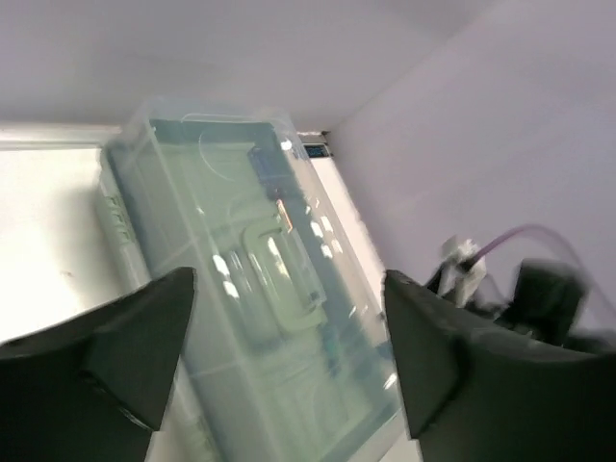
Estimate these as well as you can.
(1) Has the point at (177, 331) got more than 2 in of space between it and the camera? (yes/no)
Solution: yes
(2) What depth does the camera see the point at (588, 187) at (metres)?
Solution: approx. 0.622 m
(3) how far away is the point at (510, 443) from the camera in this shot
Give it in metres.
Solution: approx. 0.063 m
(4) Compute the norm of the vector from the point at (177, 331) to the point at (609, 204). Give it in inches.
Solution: approx. 28.8 in
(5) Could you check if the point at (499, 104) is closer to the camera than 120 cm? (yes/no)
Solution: yes
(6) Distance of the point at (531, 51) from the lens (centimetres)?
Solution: approx. 63.8 cm
